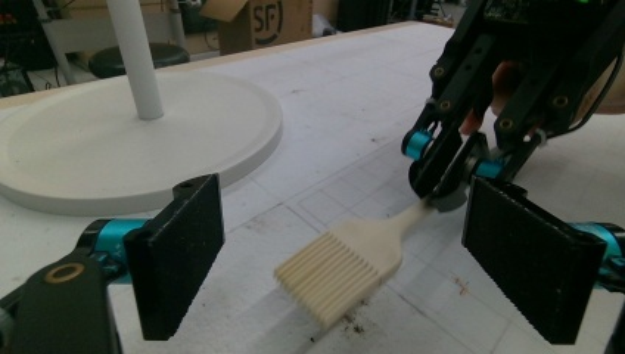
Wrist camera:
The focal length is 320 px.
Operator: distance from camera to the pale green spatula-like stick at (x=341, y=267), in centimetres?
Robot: 12.6
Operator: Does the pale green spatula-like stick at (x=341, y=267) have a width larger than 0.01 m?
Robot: yes
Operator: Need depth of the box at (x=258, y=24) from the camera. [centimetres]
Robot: 174.1
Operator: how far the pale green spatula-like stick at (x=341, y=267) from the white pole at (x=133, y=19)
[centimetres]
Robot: 21.4
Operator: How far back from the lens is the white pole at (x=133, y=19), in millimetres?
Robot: 215
